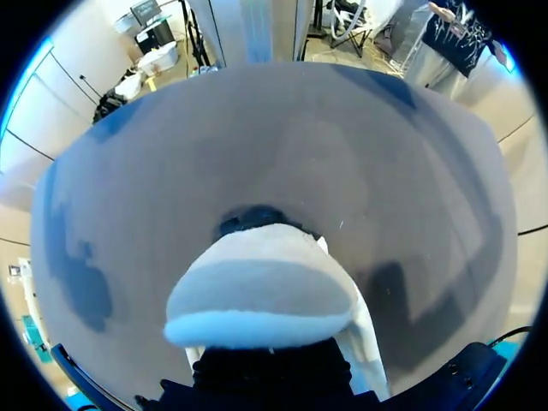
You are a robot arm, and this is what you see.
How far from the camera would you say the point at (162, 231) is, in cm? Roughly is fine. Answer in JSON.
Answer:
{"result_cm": 15}
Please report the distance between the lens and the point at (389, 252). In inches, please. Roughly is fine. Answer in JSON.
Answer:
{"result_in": 6}
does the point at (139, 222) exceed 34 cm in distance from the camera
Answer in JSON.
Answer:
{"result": false}
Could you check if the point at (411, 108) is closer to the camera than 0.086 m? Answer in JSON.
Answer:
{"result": false}
